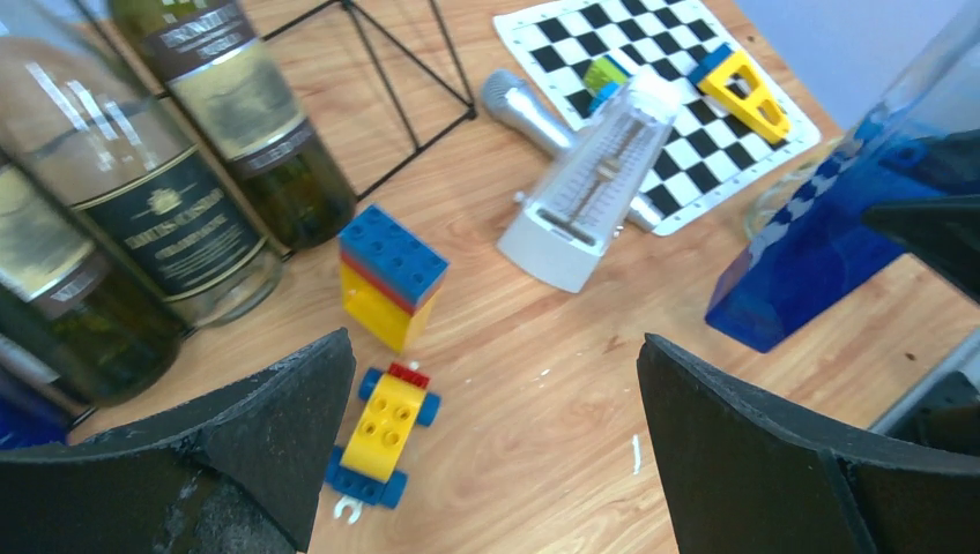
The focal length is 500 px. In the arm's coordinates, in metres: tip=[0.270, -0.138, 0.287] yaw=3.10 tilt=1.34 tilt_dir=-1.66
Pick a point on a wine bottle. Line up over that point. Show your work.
Wine bottle: at (195, 40)
Going straight down, the gripper lands at: (418, 451)
Error right in the image ≈ -0.166 m
Error up in the image ≈ 0.211 m
Image right, in the arm's axes = (cos(yaw), sin(yaw)) = (cos(3.10), sin(3.10)) = (-0.999, 0.042)
Image up, in the arm's axes = (-sin(yaw), cos(yaw)) = (-0.042, -0.999)
Move = error right × image right + error up × image up = -0.166 × (-0.999, 0.042) + 0.211 × (-0.042, -0.999) = (0.157, -0.218) m
Target = tip + move = (0.270, -0.138) + (0.157, -0.218) = (0.427, -0.356) m
Length of the move = √(0.157² + (-0.218)²) = 0.269 m
Lined up before the move (within 0.02 m)? 0.269 ≥ 0.02, so no
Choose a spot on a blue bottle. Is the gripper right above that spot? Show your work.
Blue bottle: at (906, 156)
Going straight down, the gripper lands at: (418, 451)
Error right in the image ≈ 0.220 m
Error up in the image ≈ 0.123 m
Image right, in the arm's axes = (cos(yaw), sin(yaw)) = (cos(3.10), sin(3.10)) = (-0.999, 0.042)
Image up, in the arm's axes = (-sin(yaw), cos(yaw)) = (-0.042, -0.999)
Move = error right × image right + error up × image up = 0.220 × (-0.999, 0.042) + 0.123 × (-0.042, -0.999) = (-0.225, -0.114) m
Target = tip + move = (0.270, -0.138) + (-0.225, -0.114) = (0.045, -0.252) m
Length of the move = √((-0.225)² + (-0.114)²) = 0.252 m
Lined up (within 0.02 m)? 0.252 ≥ 0.02, so no
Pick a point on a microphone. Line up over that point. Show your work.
Microphone: at (512, 103)
Going straight down, the gripper lands at: (418, 451)
Error right in the image ≈ 0.065 m
Error up in the image ≈ 0.339 m
Image right, in the arm's axes = (cos(yaw), sin(yaw)) = (cos(3.10), sin(3.10)) = (-0.999, 0.042)
Image up, in the arm's axes = (-sin(yaw), cos(yaw)) = (-0.042, -0.999)
Move = error right × image right + error up × image up = 0.065 × (-0.999, 0.042) + 0.339 × (-0.042, -0.999) = (-0.079, -0.336) m
Target = tip + move = (0.270, -0.138) + (-0.079, -0.336) = (0.191, -0.474) m
Length of the move = √((-0.079)² + (-0.336)²) = 0.345 m
Lined up before the move (within 0.02 m)? 0.345 ≥ 0.02, so no
